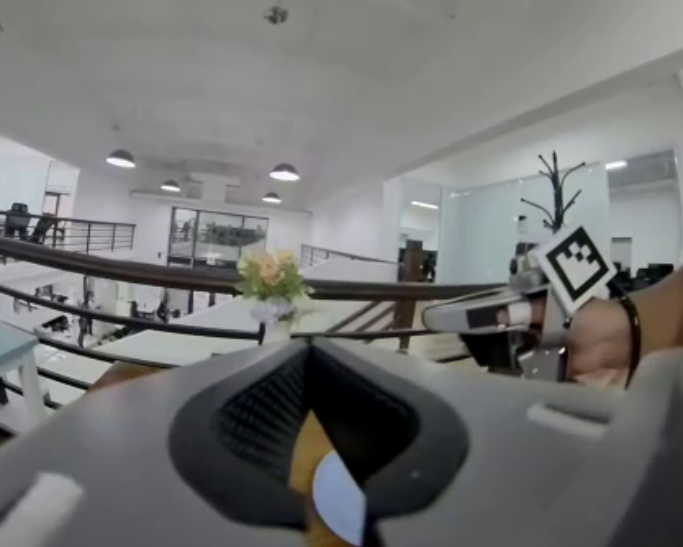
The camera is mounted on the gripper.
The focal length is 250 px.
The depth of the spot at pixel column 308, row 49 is 2.29 m.
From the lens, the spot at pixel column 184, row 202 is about 5.98 m away.
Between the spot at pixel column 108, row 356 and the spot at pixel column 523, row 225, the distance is 2.31 m.
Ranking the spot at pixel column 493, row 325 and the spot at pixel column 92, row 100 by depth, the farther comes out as the spot at pixel column 92, row 100.
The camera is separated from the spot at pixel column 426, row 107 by 2.23 m.
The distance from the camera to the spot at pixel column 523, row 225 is 1.45 m.
